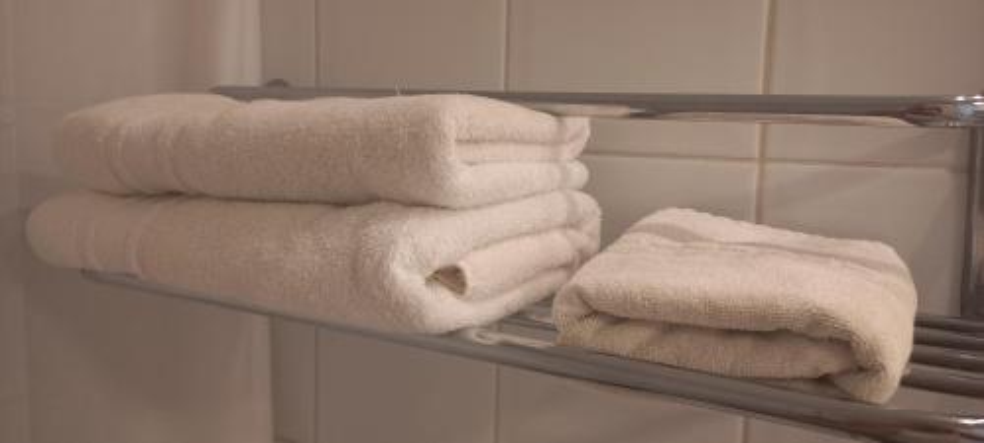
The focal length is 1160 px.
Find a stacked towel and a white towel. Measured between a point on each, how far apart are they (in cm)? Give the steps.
Stacked towel: pixel (296, 225), depth ≈ 74.0 cm
White towel: pixel (331, 254), depth ≈ 70.9 cm
Difference in the image plane ≈ 3.2 cm
Depth difference = 74.0 - 70.9 = 3.1 cm
Distance = sqrt(difference in the image plane^2 + depth difference^2) = sqrt(3.2^2 + 3.1^2) = 4.5 cm
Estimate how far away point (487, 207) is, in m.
0.744
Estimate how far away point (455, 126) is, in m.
0.686
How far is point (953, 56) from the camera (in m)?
0.794
